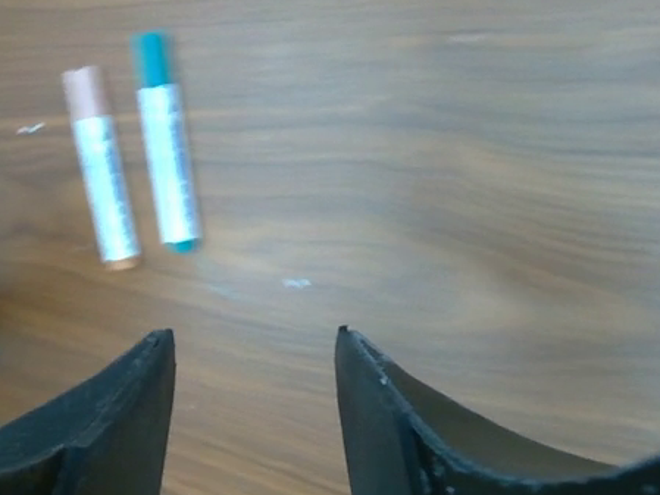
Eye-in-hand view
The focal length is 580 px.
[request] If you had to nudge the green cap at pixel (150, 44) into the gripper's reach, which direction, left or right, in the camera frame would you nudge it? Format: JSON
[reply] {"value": "right"}
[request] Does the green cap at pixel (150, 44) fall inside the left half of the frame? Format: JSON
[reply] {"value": "yes"}
